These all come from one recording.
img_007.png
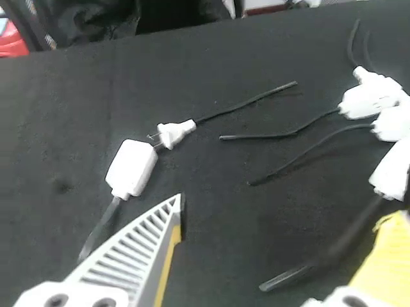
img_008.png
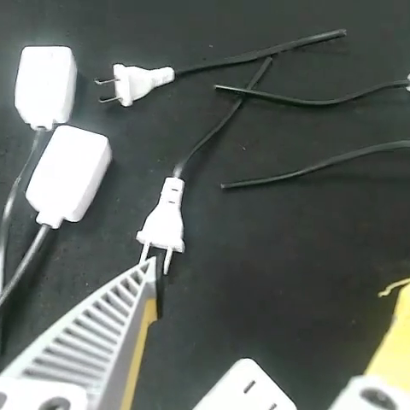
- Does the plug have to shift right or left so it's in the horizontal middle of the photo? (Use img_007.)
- right
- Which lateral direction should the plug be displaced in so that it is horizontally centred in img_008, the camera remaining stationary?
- right
